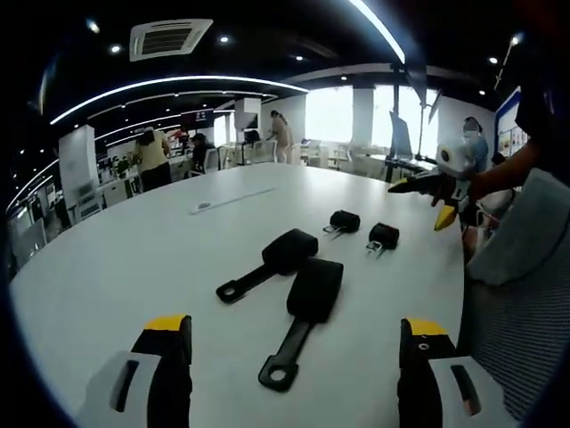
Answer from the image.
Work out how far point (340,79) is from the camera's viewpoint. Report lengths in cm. 361.1 cm
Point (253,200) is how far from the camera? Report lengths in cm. 52.9 cm
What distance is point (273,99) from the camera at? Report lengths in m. 5.114 m
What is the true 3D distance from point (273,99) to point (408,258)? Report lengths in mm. 6487 mm
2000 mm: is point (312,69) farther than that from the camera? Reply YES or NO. YES
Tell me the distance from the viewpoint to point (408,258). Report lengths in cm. 28.0 cm
